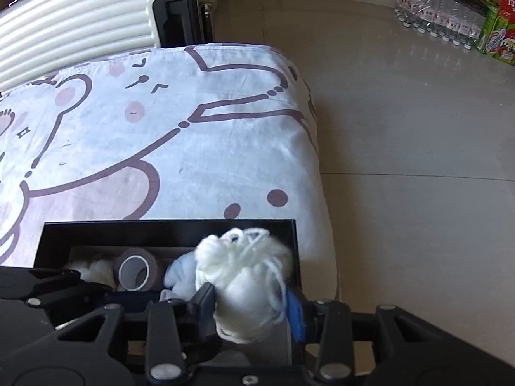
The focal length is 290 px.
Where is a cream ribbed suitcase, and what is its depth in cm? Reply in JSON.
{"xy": [135, 0], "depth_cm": 33.9}
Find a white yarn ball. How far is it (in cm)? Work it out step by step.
Position in the image: (247, 266)
Edges: (243, 231), (245, 343)
Size in the image = sqrt((245 - 243)^2 + (343 - 231)^2) = 112 px
True size: about 5.5 cm
Distance = focal length * true size / size in the image = 290 * 5.5 / 112 = 14.2 cm
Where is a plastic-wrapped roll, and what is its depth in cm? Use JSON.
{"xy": [137, 271], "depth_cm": 21.5}
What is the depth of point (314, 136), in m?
0.374
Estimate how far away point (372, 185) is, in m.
0.499
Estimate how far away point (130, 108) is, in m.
0.353
